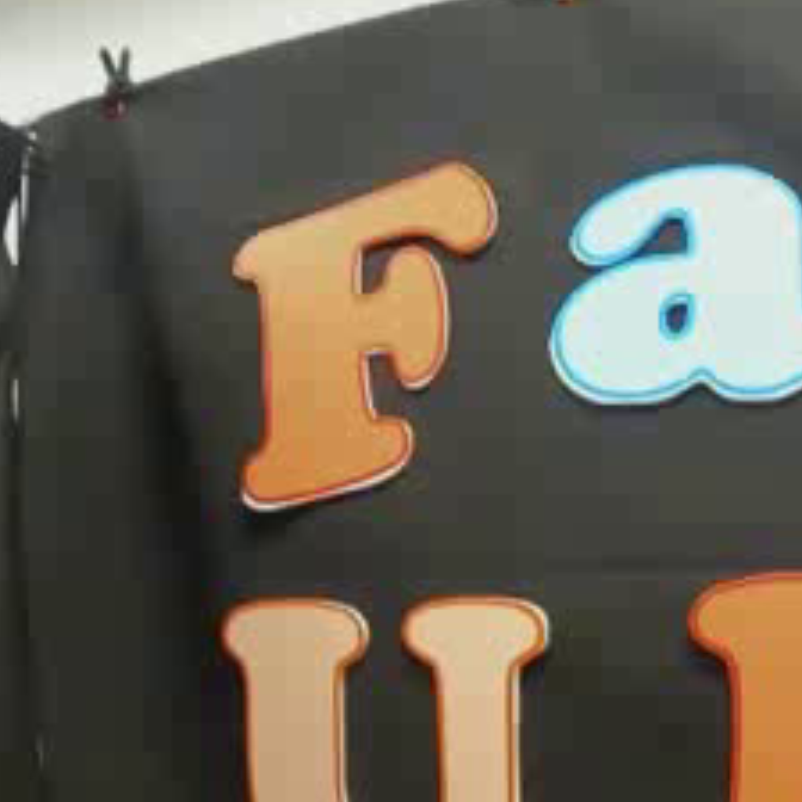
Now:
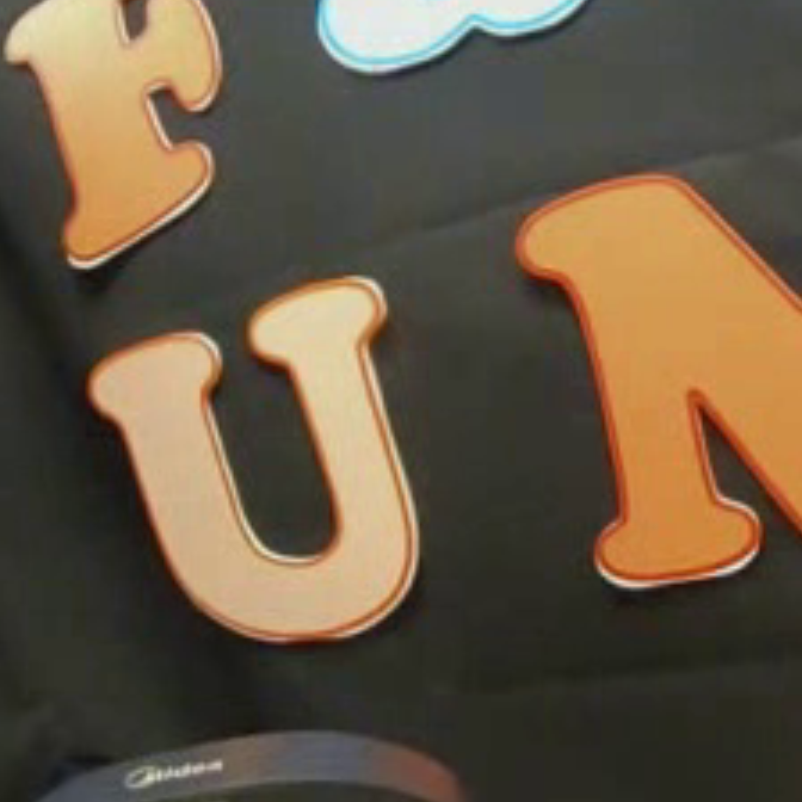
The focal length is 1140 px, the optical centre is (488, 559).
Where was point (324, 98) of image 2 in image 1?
[539, 411]
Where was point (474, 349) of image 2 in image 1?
[623, 697]
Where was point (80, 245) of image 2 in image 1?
[258, 485]
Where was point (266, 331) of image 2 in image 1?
[423, 626]
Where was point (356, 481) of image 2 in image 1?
[469, 789]
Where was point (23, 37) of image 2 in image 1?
[256, 255]
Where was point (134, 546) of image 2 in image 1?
[223, 787]
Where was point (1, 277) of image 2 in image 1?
[164, 490]
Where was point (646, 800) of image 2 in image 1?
out of view
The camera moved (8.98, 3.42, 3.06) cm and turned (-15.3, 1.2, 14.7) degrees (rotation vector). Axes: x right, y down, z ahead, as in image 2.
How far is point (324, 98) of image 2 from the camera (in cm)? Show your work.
Match in image 1: (539, 411)
Lens distortion: too large to triangulate
Depth by eye ≈ 84.8 cm
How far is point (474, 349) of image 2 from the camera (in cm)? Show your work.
Match in image 1: (623, 697)
Lens distortion: too large to triangulate
Depth by eye ≈ 83.2 cm
